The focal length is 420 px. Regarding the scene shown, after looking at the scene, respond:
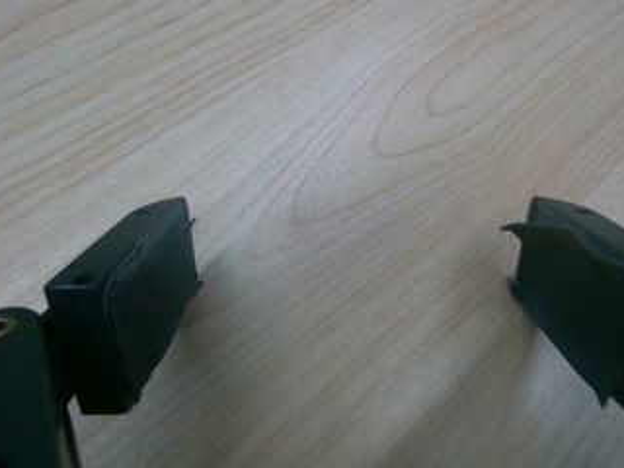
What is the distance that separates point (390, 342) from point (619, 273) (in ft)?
0.204

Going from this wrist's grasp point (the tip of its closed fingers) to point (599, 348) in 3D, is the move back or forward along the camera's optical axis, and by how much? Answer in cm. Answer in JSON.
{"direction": "back", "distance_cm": 3.2}

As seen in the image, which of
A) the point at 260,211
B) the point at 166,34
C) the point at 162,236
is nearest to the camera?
the point at 162,236

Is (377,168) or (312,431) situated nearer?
(312,431)

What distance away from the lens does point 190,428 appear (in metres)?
0.115

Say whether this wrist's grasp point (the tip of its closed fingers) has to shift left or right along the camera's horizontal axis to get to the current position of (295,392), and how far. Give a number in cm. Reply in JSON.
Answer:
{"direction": "left", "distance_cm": 1.9}

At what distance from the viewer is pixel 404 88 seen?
144 mm

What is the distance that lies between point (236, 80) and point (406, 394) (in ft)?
0.377

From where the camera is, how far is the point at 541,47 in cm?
14.8

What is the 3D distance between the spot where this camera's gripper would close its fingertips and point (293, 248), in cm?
2.7

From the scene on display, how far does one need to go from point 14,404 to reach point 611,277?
0.312 feet

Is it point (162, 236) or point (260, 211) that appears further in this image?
point (260, 211)

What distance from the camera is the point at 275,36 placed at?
0.153 m

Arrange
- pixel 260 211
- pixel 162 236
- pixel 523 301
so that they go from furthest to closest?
1. pixel 260 211
2. pixel 523 301
3. pixel 162 236

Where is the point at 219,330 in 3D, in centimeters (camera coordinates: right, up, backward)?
(-2.6, -2.8, -12.3)

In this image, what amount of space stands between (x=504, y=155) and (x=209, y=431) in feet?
0.400

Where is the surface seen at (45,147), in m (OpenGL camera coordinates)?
(-0.087, 0.028, -0.141)

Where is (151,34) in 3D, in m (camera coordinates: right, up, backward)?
(-0.058, 0.072, -0.154)

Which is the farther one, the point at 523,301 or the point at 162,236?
the point at 523,301

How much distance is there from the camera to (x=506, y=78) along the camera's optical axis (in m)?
0.144

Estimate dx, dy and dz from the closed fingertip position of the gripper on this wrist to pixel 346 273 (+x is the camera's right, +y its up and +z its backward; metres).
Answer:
(-0.004, -0.010, -0.015)

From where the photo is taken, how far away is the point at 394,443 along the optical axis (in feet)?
0.369

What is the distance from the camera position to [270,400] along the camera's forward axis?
116 mm

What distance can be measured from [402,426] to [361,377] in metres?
0.017

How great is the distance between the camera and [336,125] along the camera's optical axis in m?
0.141

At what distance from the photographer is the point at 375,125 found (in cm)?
14.1

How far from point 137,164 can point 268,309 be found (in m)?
0.064
